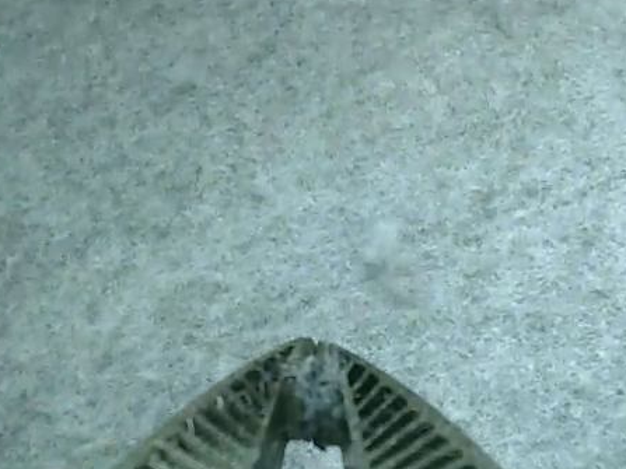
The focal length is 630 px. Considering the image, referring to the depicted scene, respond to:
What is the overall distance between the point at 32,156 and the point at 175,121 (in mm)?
52

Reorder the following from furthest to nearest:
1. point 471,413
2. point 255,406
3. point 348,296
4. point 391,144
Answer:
1. point 391,144
2. point 348,296
3. point 471,413
4. point 255,406

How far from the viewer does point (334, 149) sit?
220mm

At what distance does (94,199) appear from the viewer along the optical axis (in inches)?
8.80

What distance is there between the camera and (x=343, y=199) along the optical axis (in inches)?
8.31

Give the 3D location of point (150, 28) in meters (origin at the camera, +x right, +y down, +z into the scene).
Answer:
(-0.063, -0.081, 0.254)

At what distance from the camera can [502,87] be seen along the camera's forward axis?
22.1cm

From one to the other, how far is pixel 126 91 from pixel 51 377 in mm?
106

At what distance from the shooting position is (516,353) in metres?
0.182

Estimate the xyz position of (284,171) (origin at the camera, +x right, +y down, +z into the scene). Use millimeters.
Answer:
(-10, -22, 219)

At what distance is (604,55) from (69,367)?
20.8 cm

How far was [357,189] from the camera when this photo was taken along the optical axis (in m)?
0.212

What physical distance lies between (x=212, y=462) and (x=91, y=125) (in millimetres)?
175

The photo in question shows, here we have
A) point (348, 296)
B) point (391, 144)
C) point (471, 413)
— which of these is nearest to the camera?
point (471, 413)

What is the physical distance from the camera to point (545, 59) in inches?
8.81

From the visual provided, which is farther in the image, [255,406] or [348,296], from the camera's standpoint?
[348,296]

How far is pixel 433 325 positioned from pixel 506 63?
0.336 ft

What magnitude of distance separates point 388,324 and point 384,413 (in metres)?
0.089

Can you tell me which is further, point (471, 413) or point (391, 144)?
point (391, 144)

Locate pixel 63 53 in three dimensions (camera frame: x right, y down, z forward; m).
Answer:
(-0.096, -0.070, 0.254)

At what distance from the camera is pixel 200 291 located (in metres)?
0.204

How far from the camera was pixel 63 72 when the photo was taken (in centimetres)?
25.0

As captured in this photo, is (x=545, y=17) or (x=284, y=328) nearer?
(x=284, y=328)
